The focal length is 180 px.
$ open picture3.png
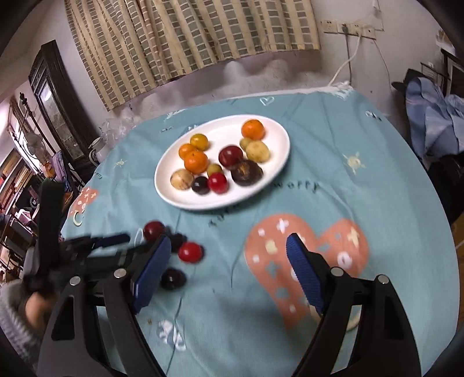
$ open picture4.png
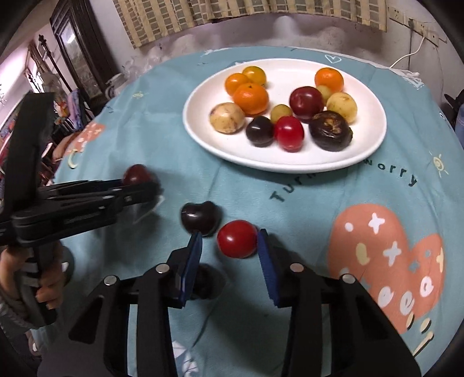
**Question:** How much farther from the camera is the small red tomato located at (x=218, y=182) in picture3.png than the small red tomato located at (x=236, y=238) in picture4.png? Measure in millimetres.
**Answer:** 145 mm

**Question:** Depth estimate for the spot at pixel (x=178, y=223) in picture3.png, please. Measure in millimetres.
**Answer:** around 269 mm

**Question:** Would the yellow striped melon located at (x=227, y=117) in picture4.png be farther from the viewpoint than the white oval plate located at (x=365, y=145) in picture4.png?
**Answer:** yes

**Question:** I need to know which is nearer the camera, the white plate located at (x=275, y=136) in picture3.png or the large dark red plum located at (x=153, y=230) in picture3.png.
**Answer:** the large dark red plum

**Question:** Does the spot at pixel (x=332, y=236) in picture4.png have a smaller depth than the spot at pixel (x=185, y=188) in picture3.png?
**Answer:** yes

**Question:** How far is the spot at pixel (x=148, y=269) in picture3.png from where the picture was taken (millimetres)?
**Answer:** around 75 mm

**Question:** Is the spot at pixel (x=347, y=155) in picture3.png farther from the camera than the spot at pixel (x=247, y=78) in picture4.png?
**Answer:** yes

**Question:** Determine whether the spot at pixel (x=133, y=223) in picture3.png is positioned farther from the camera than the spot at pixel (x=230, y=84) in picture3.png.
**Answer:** no

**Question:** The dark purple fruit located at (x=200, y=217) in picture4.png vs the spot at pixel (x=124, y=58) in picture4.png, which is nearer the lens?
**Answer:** the dark purple fruit located at (x=200, y=217) in picture4.png

